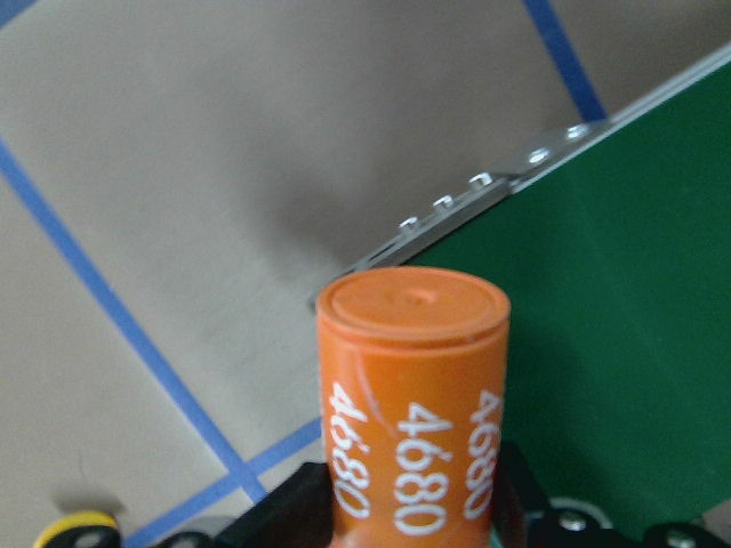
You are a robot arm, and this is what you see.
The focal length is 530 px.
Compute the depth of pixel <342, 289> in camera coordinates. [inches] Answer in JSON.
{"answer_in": 5.2}

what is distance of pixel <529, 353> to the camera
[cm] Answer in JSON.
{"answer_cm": 19.4}

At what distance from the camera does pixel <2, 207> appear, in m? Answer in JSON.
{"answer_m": 0.251}

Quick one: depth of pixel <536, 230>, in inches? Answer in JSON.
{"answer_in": 7.2}

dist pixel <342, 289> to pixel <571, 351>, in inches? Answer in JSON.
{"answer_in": 4.1}

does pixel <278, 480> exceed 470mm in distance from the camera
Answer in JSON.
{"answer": false}

